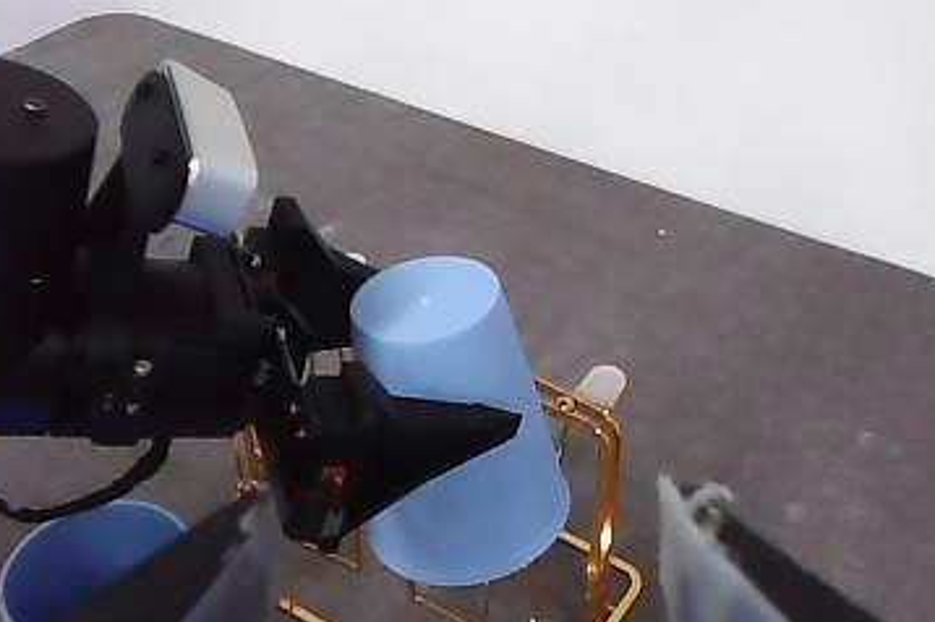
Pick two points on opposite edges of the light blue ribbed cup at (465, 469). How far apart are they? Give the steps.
Physical span: about 12.8 cm
Edges: (447, 258), (475, 584)
Span in the image = sqrt((475 - 447)^2 + (584 - 258)^2) = 327 px
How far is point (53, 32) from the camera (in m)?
1.129
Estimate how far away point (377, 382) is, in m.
0.396
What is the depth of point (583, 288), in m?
0.848
